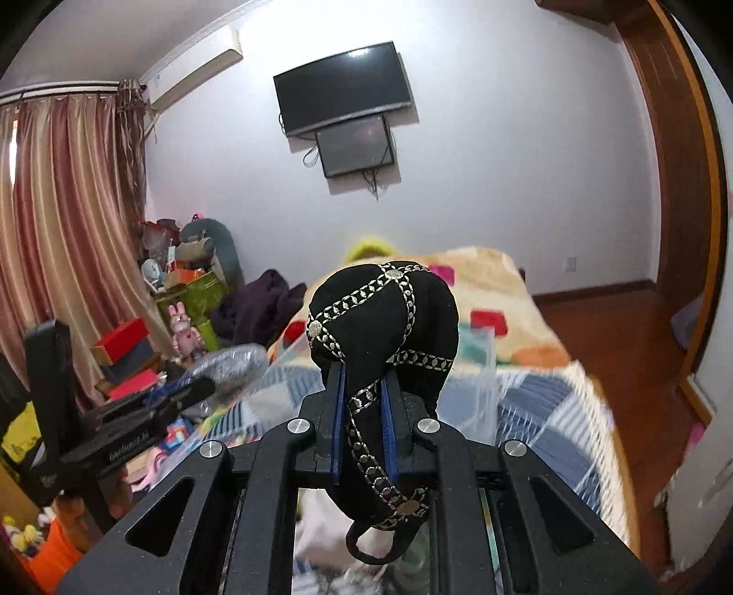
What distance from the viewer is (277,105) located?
134.2cm

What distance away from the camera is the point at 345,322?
0.115m

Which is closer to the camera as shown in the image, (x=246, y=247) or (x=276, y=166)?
(x=276, y=166)

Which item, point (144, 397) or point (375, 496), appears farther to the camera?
point (144, 397)

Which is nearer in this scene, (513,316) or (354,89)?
(513,316)

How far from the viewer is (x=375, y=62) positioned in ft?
3.587

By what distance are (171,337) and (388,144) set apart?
1.773m

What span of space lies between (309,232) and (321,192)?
0.262 m

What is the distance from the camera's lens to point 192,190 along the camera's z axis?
5.468ft

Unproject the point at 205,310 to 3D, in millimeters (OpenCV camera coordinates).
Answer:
(-937, 37, 1551)

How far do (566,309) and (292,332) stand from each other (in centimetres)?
164.2

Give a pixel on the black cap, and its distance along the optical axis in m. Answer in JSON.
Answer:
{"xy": [390, 321], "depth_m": 0.116}

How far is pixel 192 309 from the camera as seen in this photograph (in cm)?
150.3

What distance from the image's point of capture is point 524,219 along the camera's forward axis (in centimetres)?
137.6

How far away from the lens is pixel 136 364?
92.8 cm

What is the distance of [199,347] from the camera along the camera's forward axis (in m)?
1.071

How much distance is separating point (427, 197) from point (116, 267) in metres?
1.980

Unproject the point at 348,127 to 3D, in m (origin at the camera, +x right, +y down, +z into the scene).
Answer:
(-0.052, -0.932, 1.285)
